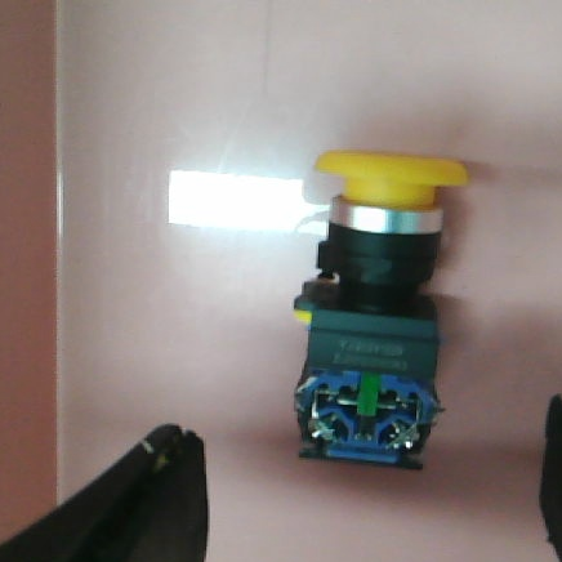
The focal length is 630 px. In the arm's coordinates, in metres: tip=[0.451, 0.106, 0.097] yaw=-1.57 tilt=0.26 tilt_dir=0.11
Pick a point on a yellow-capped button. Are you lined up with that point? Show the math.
Yellow-capped button: pixel (382, 179)
Where the gripper would land: (376, 405)
Gap right in the image: about 0.003 m
Gap up in the image: about 0.055 m
Image right, in the arm's axes = (cos(yaw), sin(yaw)) = (cos(-1.57), sin(-1.57)) = (0.001, -1.000)
Image up, in the arm's axes = (-sin(yaw), cos(yaw)) = (1.000, 0.001)
Move = gap right * image right + gap up * image up = 0.003 * (0.001, -1.000) + 0.055 * (1.000, 0.001) = (0.055, -0.003) m
Goal = tip + move = (0.451, 0.106) + (0.055, -0.003) = (0.506, 0.103) m
Length of the move = sqrt(0.055^2 + (-0.003)^2) = 0.055 m
Lined up (within 0.02 m)? 0.055 >= 0.02, so no
